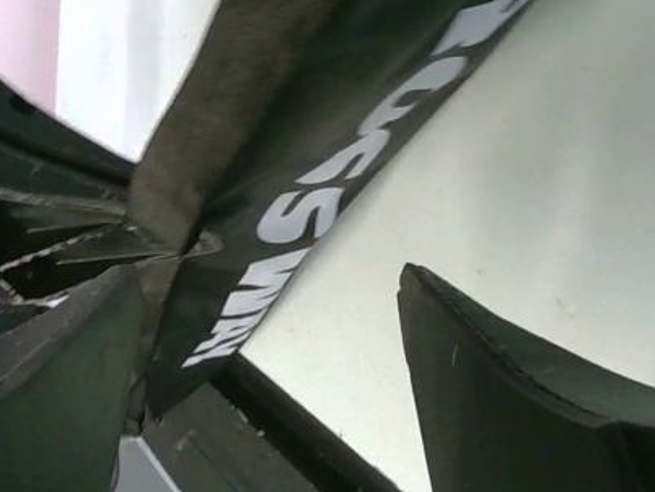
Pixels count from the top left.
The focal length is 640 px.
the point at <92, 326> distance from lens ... 103 mm
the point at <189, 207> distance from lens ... 187 mm
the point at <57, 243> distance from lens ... 237 mm
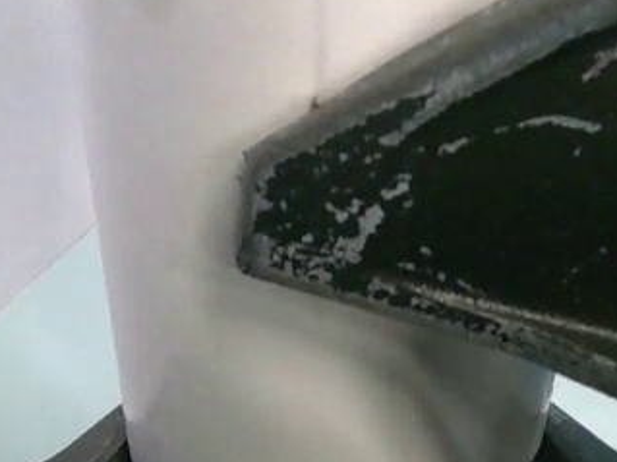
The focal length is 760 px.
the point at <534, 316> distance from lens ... 70 mm
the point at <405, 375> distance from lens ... 87 mm
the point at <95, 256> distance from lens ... 521 mm
